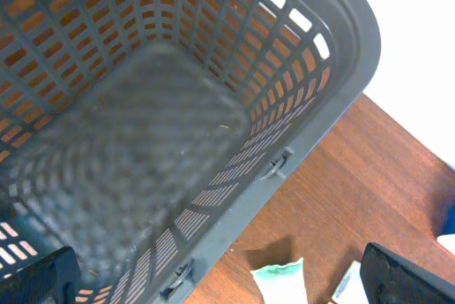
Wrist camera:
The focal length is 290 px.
Query: Horizontal alignment with the basket at (134, 110) requires moving which way, left or right?
Result: Left.
Query: How far should the end effector advance along its axis to be level with the basket at (134, 110) (mm)?
Result: 374 mm.
